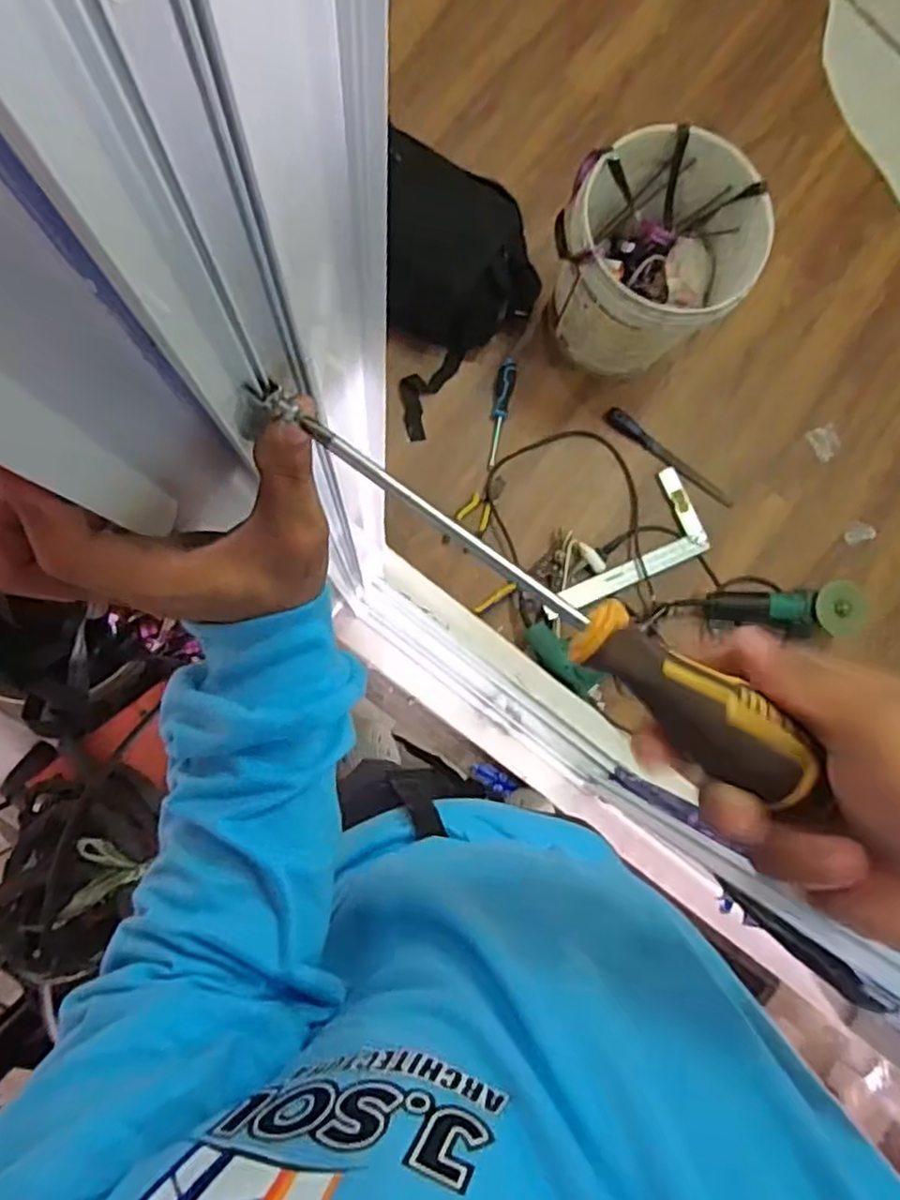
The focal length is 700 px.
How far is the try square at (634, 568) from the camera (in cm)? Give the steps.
Edge pixels: (680, 476), (573, 607)
Physical span: about 31.9 cm
Span in the image = sqrt((680 - 573)^2 + (607 - 476)^2) = 169 px
Distance = focal length * physical span / span in the image = 700 * 31.9 / 169 = 132.1 cm
